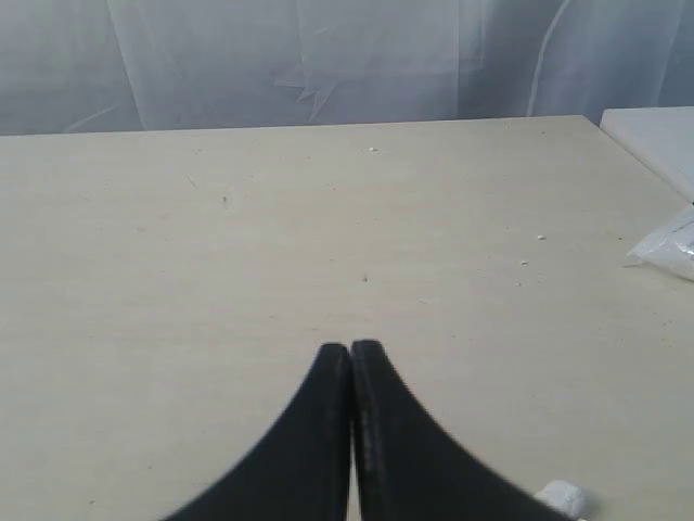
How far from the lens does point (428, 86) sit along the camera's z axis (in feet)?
2.470

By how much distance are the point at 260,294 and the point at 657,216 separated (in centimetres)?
35.9

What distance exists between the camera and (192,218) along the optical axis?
49.5 cm

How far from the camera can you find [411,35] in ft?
2.348

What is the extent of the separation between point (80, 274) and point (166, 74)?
1.352ft

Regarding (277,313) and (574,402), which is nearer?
(574,402)

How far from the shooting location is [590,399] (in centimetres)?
32.0

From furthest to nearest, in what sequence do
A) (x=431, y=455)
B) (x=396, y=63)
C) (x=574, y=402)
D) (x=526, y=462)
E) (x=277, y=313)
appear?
1. (x=396, y=63)
2. (x=277, y=313)
3. (x=574, y=402)
4. (x=526, y=462)
5. (x=431, y=455)

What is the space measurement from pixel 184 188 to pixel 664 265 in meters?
0.432

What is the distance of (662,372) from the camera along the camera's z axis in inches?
13.22

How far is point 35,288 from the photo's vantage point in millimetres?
416

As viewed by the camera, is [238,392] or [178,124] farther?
[178,124]

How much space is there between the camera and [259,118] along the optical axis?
0.779m

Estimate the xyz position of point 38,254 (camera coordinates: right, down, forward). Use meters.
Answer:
(-0.257, 0.013, 0.452)

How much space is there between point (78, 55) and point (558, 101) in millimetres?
674

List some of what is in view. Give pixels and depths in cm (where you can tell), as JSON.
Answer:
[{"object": "white scrap", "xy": [563, 498], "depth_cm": 26.2}, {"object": "crumpled clear wrapper", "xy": [667, 248]}]

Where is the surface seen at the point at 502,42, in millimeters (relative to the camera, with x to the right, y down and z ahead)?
(211, -263, 723)

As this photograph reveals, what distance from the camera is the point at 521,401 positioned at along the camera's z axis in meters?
0.320
